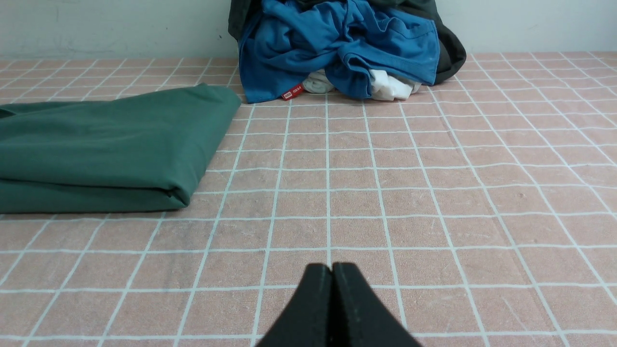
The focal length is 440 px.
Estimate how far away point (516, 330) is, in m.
0.287
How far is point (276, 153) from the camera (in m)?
0.491
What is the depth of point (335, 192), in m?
0.424
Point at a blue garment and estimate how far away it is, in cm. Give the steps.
Pixel: (348, 37)
Edges: (239, 52), (439, 44)
Apparent span = √((439 − 239)² + (52 − 44)²) = 200 px
True span ≈ 27.0 cm
Distance = focal length × true span ÷ apparent span = 440 × 27.0 ÷ 200 = 59.4 cm
